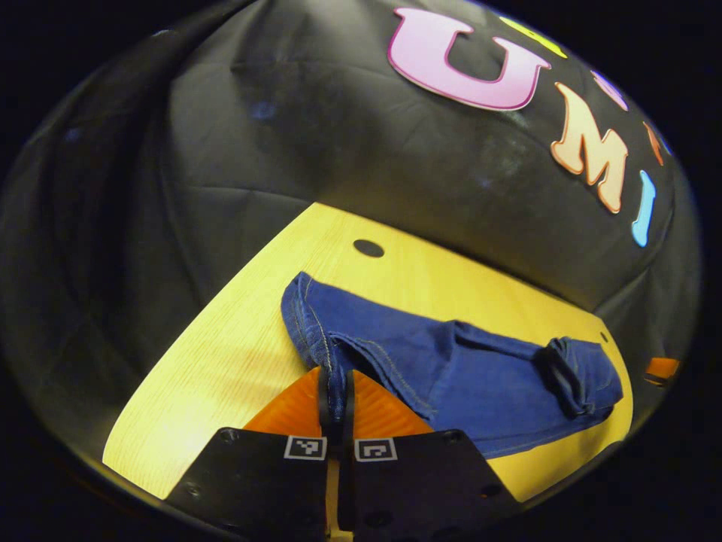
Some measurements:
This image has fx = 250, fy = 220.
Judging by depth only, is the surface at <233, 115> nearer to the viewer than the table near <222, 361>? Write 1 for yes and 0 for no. 0
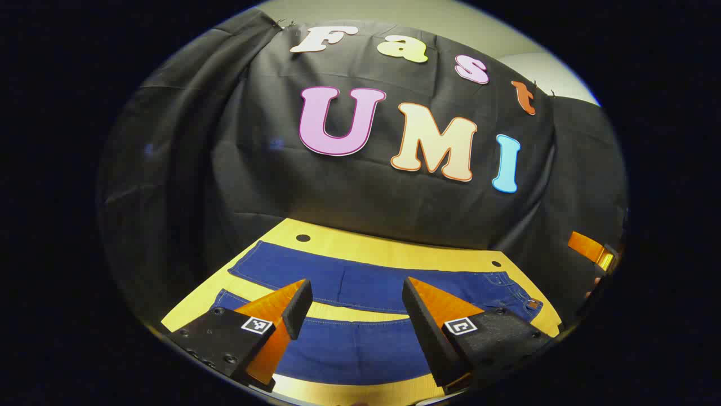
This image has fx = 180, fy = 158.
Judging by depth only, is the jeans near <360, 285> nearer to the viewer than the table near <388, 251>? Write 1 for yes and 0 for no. 1
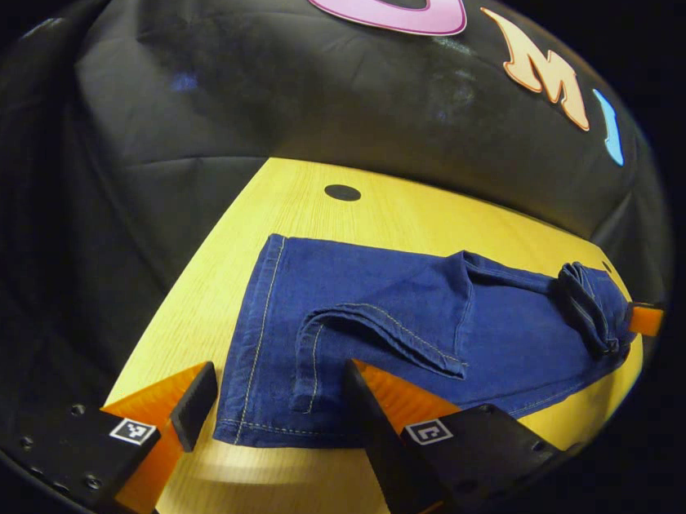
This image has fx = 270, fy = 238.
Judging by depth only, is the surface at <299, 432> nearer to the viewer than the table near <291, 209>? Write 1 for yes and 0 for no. 1
